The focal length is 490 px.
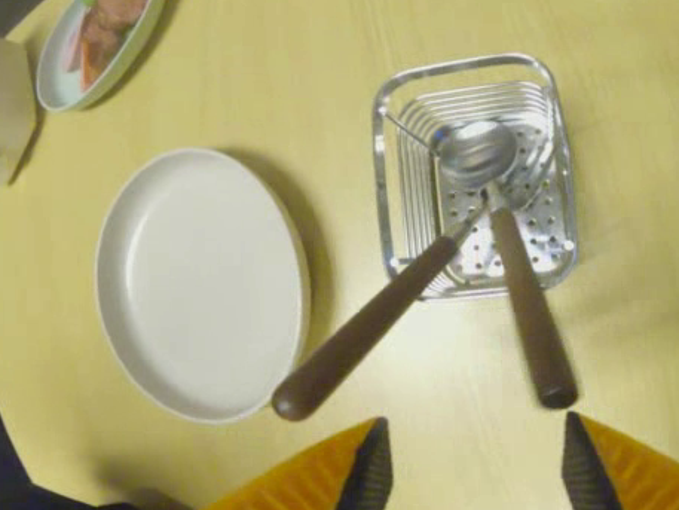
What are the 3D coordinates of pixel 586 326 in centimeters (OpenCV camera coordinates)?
(13.9, 4.8, 24.9)

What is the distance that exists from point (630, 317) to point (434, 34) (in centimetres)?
25.2

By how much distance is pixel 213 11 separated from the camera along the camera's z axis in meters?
0.40

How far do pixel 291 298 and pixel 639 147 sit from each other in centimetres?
24.5

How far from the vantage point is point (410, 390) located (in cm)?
29.2

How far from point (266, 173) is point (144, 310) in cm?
16.5

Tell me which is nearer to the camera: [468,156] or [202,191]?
[468,156]

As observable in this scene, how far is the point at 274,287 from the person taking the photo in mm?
328

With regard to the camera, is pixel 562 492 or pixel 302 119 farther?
pixel 302 119

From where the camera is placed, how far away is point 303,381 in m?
0.13

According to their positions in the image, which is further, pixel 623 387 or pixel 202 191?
pixel 202 191

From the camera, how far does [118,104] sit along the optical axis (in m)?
0.44

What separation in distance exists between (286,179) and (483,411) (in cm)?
21.9

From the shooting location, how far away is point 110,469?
43.5 cm

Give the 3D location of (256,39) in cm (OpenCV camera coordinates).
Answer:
(-8.2, -20.1, 36.9)

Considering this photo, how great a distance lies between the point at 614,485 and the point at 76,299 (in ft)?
1.61

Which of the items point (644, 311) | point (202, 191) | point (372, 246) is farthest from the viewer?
point (202, 191)

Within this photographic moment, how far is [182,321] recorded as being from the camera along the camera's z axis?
1.203 feet

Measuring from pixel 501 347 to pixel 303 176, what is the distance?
0.18 metres

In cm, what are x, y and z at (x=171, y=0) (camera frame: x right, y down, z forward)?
(-20.3, -29.6, 43.1)

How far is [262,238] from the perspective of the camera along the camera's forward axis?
333 millimetres

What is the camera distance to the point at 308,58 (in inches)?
13.53

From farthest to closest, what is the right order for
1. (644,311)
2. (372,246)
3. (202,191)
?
(202,191), (372,246), (644,311)
